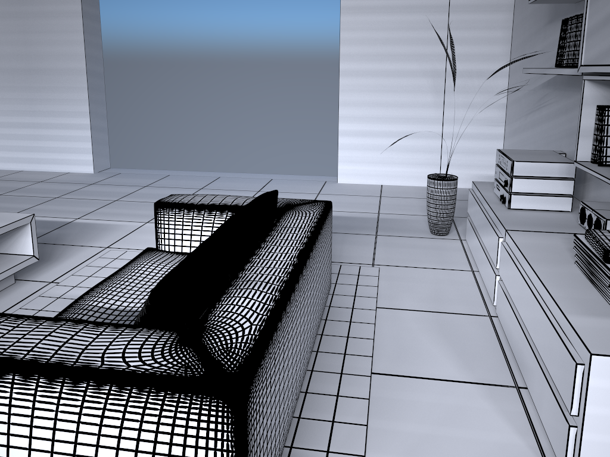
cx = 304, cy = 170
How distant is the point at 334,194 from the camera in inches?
202

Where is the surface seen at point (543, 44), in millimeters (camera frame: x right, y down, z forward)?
(1813, -953, 3989)

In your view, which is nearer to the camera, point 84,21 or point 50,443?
point 50,443

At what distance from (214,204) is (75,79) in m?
4.12

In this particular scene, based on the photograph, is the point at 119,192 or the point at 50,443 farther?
the point at 119,192

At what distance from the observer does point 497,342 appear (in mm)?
2372

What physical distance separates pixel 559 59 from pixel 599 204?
33.0 inches

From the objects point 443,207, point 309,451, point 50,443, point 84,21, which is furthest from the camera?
point 84,21

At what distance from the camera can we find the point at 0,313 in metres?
1.45

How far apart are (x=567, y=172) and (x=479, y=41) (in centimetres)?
268

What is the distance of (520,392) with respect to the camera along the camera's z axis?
2.01 metres

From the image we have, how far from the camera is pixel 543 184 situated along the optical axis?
2.83m

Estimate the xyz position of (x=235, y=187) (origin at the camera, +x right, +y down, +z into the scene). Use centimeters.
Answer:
(-72, 18, 543)

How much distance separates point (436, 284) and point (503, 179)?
0.72m

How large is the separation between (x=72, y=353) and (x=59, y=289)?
1866 mm

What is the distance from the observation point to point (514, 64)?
492 cm

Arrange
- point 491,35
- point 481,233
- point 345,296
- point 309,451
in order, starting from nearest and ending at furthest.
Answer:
1. point 309,451
2. point 345,296
3. point 481,233
4. point 491,35

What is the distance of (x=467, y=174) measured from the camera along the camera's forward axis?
5.39m

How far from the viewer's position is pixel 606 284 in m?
1.77

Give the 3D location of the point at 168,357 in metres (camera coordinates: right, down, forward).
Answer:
(-0.32, 0.44, 1.23)

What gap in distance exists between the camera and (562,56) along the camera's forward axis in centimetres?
282

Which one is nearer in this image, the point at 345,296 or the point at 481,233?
the point at 345,296

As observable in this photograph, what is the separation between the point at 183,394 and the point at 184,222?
5.03 ft
